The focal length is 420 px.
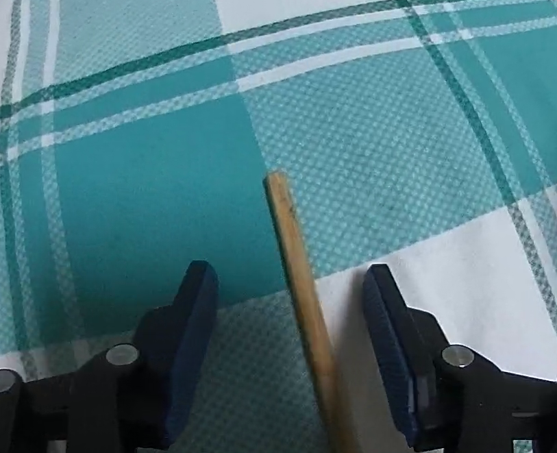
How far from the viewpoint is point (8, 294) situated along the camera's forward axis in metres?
0.123

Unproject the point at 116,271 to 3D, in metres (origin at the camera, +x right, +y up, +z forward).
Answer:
(-0.051, -0.015, 0.127)

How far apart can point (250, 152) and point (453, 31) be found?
103 mm

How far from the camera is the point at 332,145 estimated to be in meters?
0.139

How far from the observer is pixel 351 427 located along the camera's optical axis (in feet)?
0.376

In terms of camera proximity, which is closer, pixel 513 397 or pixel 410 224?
pixel 513 397

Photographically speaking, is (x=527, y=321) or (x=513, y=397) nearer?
(x=513, y=397)

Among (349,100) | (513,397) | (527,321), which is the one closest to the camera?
(513,397)

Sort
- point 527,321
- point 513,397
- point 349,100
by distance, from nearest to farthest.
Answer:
1. point 513,397
2. point 527,321
3. point 349,100

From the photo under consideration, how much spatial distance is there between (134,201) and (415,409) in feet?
0.340

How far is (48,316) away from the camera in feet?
0.399

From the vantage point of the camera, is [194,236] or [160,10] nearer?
[194,236]

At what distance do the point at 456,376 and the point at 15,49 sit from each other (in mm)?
202

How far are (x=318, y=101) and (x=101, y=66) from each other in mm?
87

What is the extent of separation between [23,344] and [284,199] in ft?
0.331

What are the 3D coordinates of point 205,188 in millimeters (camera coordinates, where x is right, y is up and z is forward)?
(-23, 12, 135)

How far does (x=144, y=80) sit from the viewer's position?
14.6 centimetres

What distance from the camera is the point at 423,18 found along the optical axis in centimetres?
15.6

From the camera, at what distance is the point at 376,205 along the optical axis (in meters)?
0.133

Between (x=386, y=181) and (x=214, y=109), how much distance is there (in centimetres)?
6.4

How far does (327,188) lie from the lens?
0.443ft

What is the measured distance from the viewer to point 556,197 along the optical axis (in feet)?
0.439

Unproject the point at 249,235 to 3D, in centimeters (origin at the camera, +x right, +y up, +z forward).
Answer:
(-0.9, -0.3, 13.0)
